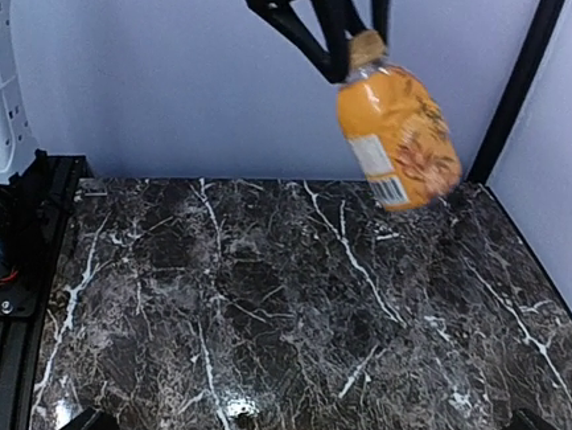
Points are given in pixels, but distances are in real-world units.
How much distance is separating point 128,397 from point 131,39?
0.453 meters

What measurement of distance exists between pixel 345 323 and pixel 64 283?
0.342 meters

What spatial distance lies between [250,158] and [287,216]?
144 millimetres

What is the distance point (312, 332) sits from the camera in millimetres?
507

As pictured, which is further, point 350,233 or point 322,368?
point 350,233

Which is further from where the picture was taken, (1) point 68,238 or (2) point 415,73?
(2) point 415,73

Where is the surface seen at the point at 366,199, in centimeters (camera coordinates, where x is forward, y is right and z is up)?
(70.5, 12.7, 2.5)

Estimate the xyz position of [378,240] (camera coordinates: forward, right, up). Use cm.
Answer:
(63.9, 13.2, -3.6)

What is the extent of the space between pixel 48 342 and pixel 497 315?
0.561 metres

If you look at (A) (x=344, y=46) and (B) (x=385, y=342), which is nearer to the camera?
(A) (x=344, y=46)

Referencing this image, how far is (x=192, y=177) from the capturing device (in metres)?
0.744

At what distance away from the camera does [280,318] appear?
1.695 feet

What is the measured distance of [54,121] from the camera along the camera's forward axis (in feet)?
2.063

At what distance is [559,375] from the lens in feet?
1.611

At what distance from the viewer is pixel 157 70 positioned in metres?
0.608

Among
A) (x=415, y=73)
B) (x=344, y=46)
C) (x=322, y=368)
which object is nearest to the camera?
(x=344, y=46)

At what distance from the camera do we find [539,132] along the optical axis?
68.2 centimetres

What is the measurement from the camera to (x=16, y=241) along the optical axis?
1.516 ft

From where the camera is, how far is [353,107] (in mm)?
290

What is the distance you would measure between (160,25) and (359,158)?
1.317 ft

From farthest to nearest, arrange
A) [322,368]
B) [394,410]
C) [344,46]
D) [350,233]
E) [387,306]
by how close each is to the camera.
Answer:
[350,233], [387,306], [322,368], [394,410], [344,46]

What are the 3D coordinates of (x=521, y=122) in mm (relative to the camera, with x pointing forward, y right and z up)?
(728, 422, 167)

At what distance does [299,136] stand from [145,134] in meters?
0.244
